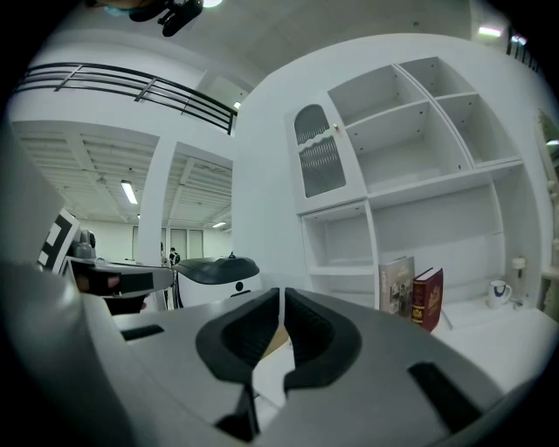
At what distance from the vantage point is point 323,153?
0.52 m

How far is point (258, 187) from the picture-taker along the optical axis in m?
1.29

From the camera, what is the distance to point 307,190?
56.5 centimetres

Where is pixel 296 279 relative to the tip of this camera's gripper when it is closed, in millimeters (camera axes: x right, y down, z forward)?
(114, 347, 781)

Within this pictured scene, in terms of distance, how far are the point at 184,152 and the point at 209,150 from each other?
34.7 centimetres

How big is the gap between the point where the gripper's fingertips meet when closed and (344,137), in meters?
0.60

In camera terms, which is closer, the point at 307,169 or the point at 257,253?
the point at 307,169

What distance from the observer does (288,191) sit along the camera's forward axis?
3.283ft

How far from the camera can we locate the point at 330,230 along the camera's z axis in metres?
0.73

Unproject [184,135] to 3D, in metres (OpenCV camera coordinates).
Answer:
(-1.248, -1.133, 1.290)

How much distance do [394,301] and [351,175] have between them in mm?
481

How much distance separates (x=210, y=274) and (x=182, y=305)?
0.935 feet

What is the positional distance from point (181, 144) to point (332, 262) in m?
2.07

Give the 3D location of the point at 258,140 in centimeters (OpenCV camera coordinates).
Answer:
(-27.5, -98.2, 139.2)

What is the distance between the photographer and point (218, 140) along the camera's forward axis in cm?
164.7

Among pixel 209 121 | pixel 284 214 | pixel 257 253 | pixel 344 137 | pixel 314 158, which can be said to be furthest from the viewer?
pixel 209 121

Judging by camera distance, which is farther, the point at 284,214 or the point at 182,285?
the point at 284,214

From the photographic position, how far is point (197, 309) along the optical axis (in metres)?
0.06

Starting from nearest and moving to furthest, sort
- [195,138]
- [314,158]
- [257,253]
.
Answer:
1. [314,158]
2. [257,253]
3. [195,138]

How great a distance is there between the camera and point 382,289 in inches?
13.95

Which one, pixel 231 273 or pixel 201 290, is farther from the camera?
pixel 231 273

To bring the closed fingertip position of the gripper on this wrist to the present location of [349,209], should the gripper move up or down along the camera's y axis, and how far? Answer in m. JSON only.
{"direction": "up", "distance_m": 0.107}

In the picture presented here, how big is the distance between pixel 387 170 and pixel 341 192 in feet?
1.17

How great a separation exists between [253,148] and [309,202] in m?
1.28

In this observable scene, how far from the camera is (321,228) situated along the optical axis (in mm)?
702

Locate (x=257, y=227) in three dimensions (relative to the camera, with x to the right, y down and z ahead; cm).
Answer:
(-23.1, 3.9, 124.5)

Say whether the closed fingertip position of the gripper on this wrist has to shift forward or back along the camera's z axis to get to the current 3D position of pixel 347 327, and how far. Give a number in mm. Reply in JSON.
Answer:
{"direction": "back", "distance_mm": 55}
